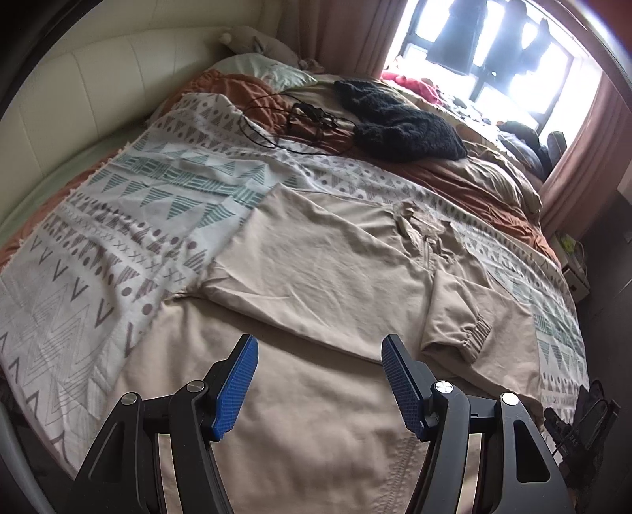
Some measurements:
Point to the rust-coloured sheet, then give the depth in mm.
column 486, row 209, 676 mm
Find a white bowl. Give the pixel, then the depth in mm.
Not in this picture.
